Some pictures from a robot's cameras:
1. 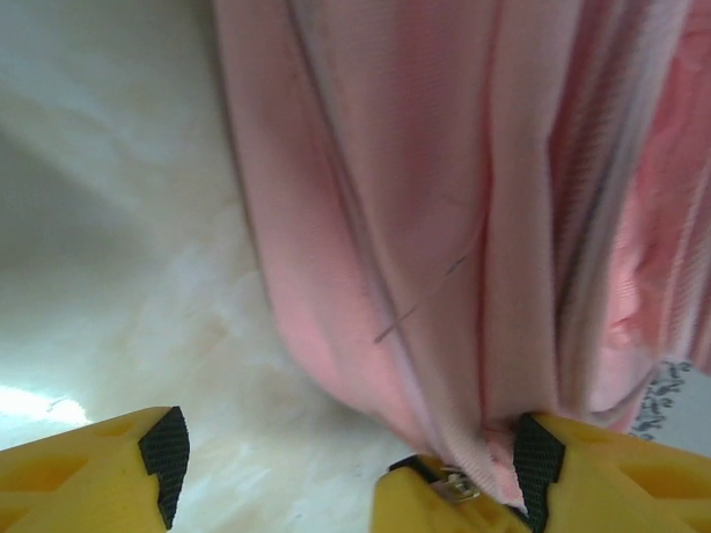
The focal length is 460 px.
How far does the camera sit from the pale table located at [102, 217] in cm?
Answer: 10.7
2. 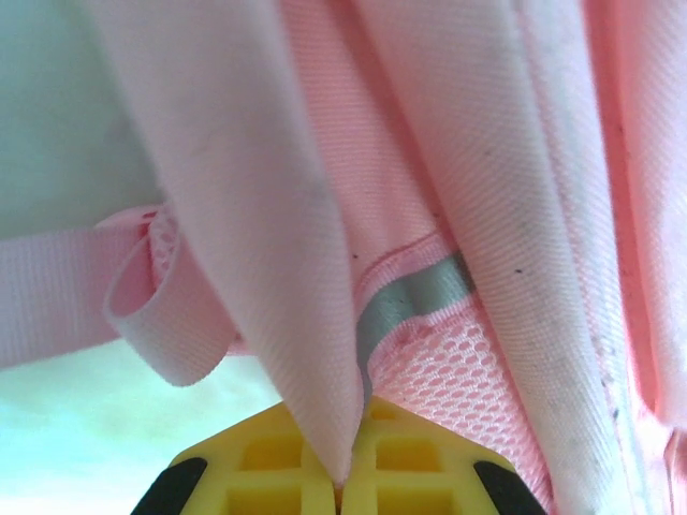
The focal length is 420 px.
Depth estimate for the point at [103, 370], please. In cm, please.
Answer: 11.0
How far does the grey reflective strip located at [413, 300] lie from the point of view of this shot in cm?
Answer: 8.1
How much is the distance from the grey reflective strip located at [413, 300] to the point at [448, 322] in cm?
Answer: 0.8
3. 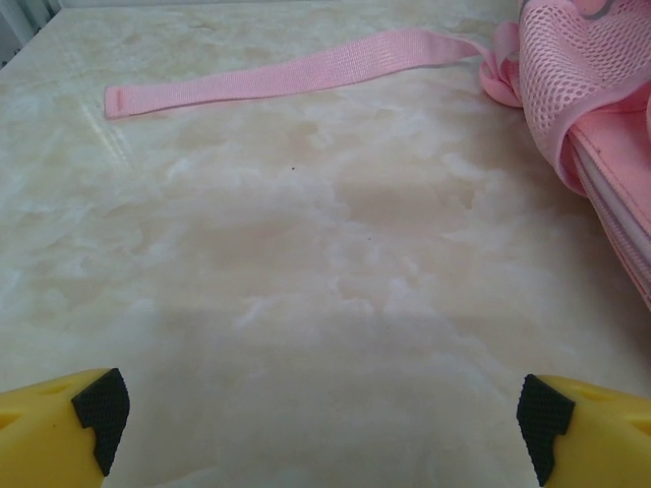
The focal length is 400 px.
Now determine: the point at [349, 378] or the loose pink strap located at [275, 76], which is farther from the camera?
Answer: loose pink strap located at [275, 76]
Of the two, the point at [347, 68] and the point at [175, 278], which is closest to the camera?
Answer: point at [175, 278]
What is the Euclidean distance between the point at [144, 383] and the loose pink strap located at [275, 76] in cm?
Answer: 21.8
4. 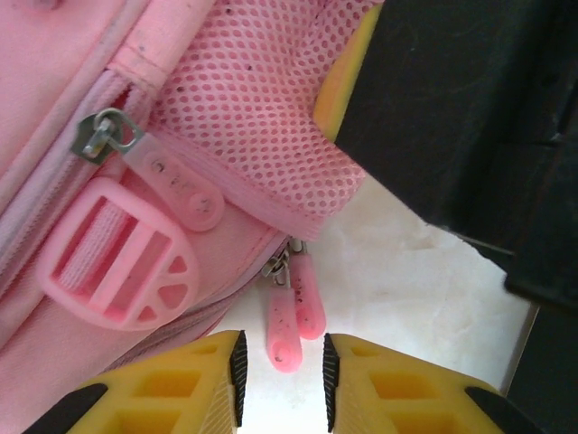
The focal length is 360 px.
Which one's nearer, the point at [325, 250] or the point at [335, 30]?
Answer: point at [335, 30]
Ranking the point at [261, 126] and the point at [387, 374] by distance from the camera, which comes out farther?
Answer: point at [261, 126]
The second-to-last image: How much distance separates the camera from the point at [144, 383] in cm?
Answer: 15.5
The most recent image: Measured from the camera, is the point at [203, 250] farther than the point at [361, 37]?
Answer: yes
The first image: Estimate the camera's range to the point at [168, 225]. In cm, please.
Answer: 12.0
